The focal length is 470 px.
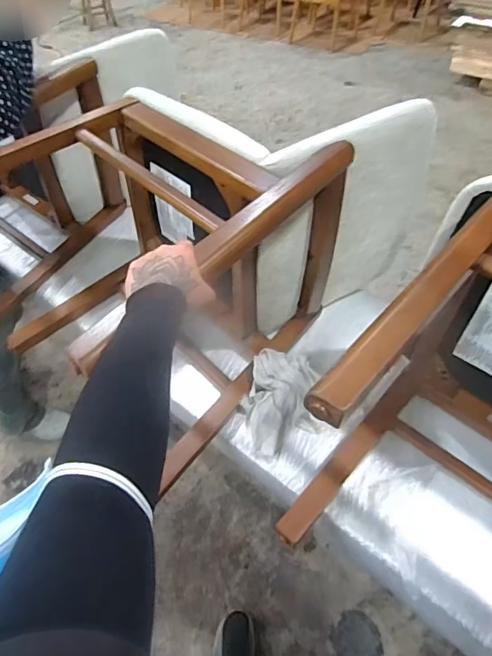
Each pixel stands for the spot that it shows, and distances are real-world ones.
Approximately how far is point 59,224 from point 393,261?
2.908 ft

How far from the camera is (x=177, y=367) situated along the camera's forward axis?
997 mm

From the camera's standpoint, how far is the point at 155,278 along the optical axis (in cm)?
50.2

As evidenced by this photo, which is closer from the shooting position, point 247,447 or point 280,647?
point 247,447

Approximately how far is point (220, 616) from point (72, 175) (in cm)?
125.6

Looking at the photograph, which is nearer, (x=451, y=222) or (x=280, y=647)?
(x=451, y=222)

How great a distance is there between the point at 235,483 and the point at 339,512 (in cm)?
76.2

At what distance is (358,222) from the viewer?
91.3cm

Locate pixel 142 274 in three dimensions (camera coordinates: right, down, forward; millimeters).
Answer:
(-119, -62, 516)

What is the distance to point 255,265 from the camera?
0.87 metres

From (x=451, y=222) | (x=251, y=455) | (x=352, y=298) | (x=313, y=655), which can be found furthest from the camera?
(x=313, y=655)

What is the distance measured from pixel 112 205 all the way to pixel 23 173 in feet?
1.15

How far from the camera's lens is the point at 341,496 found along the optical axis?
857 millimetres

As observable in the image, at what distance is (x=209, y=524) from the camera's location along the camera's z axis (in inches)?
58.52

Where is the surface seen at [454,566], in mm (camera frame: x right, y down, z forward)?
(316, 363, 796)

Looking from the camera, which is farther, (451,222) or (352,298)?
(352,298)

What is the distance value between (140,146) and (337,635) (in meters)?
1.32

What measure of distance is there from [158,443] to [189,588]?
1138 mm

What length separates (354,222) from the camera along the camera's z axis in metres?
0.90

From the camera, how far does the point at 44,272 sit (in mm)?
1171

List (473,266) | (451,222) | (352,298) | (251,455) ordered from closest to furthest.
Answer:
1. (473,266)
2. (451,222)
3. (251,455)
4. (352,298)

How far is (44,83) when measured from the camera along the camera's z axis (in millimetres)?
950

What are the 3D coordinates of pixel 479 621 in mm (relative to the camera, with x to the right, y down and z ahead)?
(332, 420, 757)
